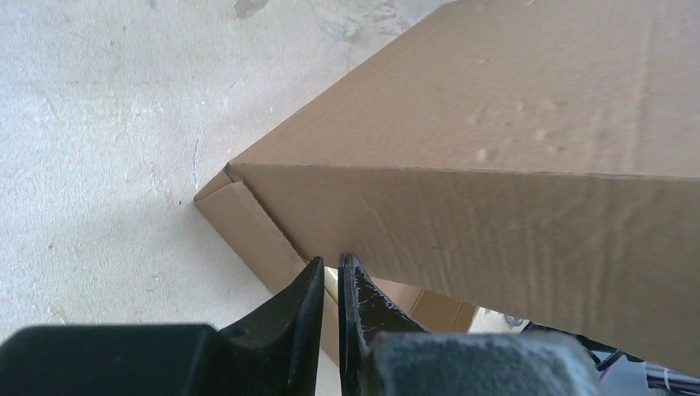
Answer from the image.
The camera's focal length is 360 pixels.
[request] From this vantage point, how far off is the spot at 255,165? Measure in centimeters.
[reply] Approx. 14.4 centimetres.
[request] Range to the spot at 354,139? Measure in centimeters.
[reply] Approx. 12.9 centimetres.
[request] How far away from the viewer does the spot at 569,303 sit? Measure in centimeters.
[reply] Approx. 9.5 centimetres.
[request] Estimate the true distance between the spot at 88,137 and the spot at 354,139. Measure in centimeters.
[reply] Approx. 14.2 centimetres.
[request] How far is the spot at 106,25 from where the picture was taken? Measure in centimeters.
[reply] Approx. 19.0 centimetres.
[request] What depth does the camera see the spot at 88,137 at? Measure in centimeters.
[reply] Approx. 17.6 centimetres.
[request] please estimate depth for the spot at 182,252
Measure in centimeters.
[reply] Approx. 19.5 centimetres.
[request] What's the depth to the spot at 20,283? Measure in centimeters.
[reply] Approx. 15.2 centimetres.
